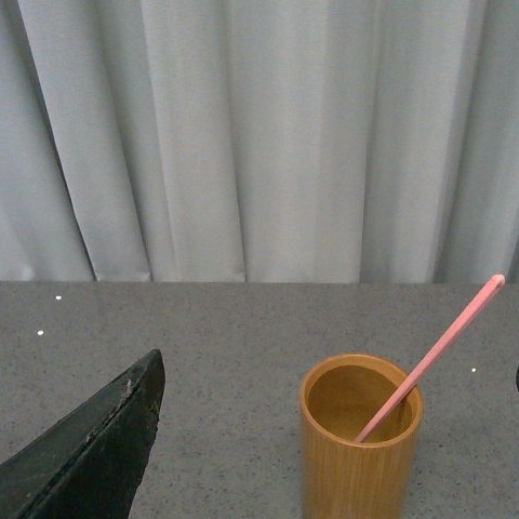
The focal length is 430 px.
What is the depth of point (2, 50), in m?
0.48
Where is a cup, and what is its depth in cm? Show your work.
Pixel: (353, 480)
Edges: (302, 436), (416, 436)
Span in the image = 416 - 302 = 114 px
Real span ≈ 7.2 cm
Depth = focal length * real span / span in the image = 430 * 7.2 / 114 = 27.2 cm
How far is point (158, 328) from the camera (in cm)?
54.4
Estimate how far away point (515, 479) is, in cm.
37.1
